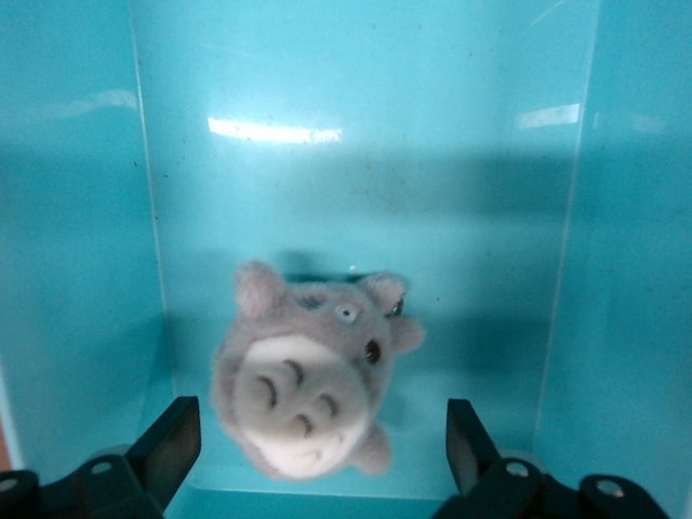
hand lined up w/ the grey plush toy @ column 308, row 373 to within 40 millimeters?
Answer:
yep
